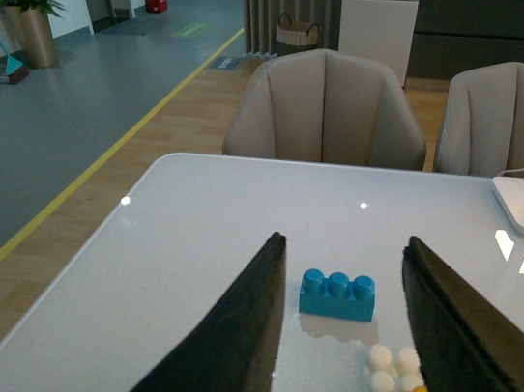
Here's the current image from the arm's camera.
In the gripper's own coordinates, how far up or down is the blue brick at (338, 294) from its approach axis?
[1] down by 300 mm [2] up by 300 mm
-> 1
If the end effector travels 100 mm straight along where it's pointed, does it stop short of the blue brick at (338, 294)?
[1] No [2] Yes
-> 2
